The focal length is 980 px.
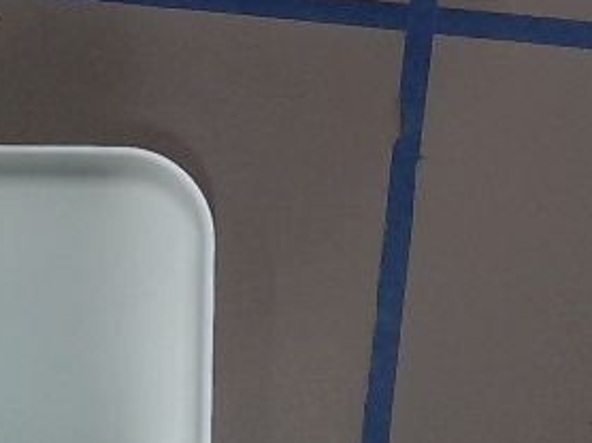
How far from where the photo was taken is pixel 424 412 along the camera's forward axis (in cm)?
37.7

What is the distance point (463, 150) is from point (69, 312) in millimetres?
157

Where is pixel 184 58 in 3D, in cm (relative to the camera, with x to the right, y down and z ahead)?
(-4.1, -6.0, 35.9)

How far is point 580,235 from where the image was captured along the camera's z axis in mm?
378

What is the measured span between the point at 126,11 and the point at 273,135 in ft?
0.233

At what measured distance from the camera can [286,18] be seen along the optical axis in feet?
1.187

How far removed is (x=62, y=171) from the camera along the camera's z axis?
35.4 centimetres

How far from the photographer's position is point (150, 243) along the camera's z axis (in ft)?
1.181

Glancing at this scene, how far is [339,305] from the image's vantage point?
0.371 metres

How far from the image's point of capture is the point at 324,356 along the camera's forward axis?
37.1cm

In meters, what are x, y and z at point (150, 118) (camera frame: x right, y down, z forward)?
(-0.054, -0.038, 0.360)

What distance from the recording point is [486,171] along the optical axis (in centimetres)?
37.3

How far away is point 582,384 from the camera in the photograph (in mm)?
382

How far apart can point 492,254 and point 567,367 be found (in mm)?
50

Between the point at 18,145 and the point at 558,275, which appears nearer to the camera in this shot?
the point at 18,145

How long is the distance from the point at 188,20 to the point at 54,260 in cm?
10.2

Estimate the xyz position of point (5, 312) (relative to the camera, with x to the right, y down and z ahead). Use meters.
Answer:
(-0.107, 0.034, 0.358)

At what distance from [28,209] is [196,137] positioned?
0.068 m

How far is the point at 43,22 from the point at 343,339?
0.531 feet
